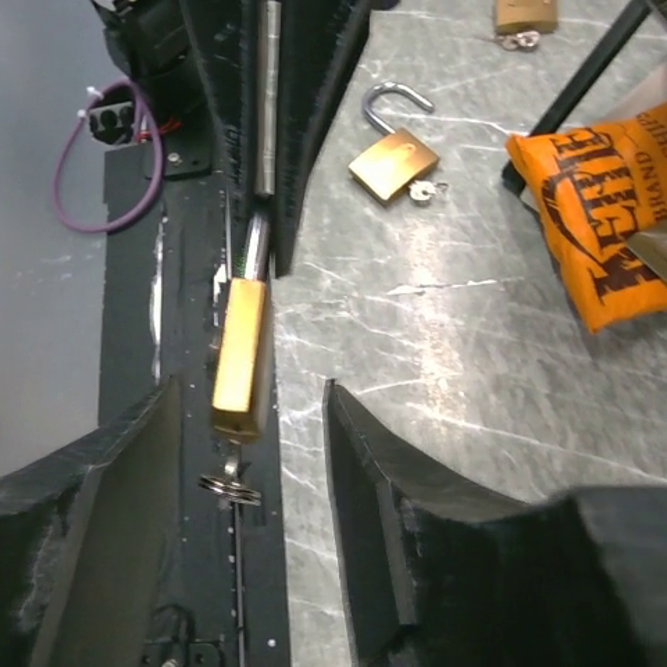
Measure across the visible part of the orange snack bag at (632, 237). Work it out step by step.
True span ≈ 15.1 cm
Edges: (605, 123), (650, 312)
Apparent span = sqrt((650 - 605)^2 + (312 - 123)^2) = 194 px
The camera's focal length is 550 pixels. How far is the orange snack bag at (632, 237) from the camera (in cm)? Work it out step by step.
Distance = focal length * true span / apparent span = 550 * 15.1 / 194 = 42.8 cm
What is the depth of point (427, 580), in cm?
5.3
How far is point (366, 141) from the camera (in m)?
0.528
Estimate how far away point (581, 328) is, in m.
0.430
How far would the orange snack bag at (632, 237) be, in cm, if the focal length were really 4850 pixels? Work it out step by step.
Distance = focal length * true span / apparent span = 4850 * 15.1 / 194 = 377.5 cm
